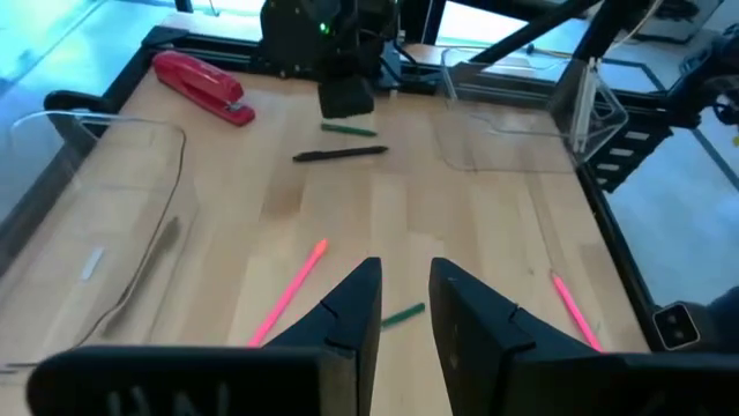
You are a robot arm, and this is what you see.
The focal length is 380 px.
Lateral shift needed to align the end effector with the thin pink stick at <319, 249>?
7.6 cm to the left.
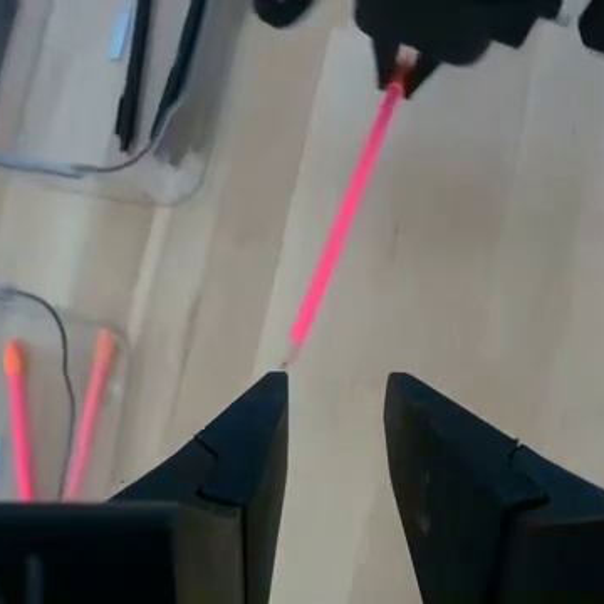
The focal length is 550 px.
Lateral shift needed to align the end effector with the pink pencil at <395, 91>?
4.6 cm to the right.
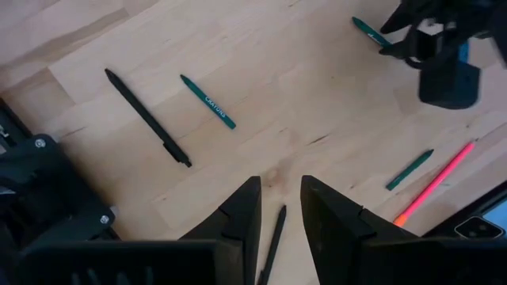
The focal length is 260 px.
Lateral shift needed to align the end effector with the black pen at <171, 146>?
11.5 cm to the left.
